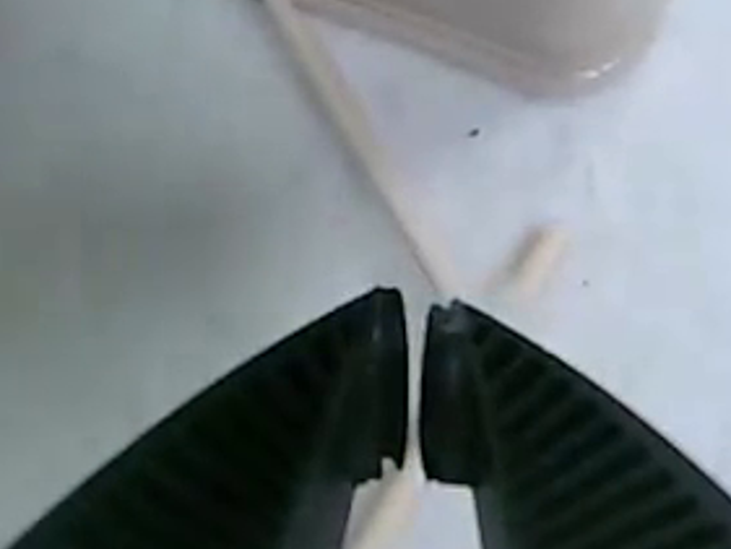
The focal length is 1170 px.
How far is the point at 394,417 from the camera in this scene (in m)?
0.14

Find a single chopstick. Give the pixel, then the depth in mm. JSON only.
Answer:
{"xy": [339, 120], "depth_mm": 218}

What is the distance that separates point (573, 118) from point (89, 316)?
9.4 cm

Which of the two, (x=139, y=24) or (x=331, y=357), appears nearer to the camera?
(x=331, y=357)

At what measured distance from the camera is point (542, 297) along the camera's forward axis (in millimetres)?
206

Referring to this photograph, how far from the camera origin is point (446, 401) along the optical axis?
13.2 cm

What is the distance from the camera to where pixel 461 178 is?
21.2cm

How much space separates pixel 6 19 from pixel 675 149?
0.426 ft

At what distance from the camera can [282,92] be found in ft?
0.72

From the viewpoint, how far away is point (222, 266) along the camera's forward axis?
0.705ft

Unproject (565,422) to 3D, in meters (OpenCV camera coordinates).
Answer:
(0.020, 0.015, 0.116)

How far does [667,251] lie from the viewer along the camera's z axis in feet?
0.67

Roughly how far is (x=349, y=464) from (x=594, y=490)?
2.8cm

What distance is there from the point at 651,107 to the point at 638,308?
3.8cm

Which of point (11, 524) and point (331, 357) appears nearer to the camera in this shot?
point (331, 357)

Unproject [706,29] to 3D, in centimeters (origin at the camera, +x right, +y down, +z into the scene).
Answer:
(6.3, -4.6, 21.2)

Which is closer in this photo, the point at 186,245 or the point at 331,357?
the point at 331,357

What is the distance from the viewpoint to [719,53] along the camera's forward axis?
0.691 ft
